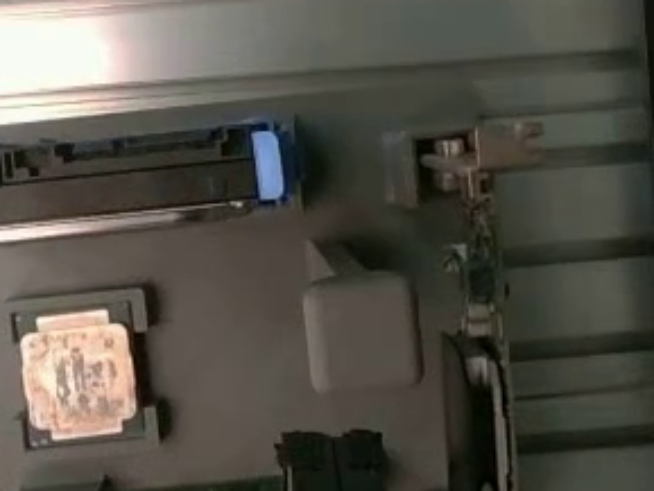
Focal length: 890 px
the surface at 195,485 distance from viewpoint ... 0.371 m
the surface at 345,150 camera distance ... 0.365 m
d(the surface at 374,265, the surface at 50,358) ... 0.134 m
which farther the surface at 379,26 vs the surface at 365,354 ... the surface at 379,26
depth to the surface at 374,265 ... 0.369 m
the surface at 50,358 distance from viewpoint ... 0.351 m
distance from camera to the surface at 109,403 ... 0.353 m
